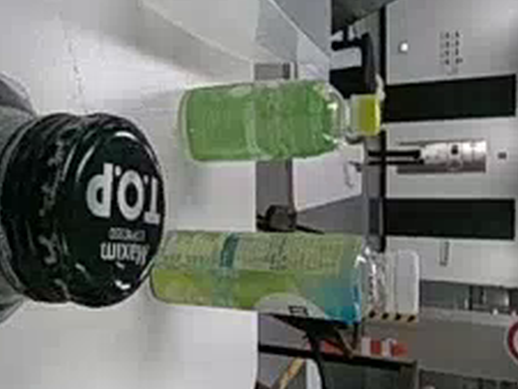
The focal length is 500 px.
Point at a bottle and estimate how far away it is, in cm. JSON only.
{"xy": [259, 120], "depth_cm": 38.4}
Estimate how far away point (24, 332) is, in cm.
25.2
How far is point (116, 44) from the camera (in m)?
0.33
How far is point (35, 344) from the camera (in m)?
0.26
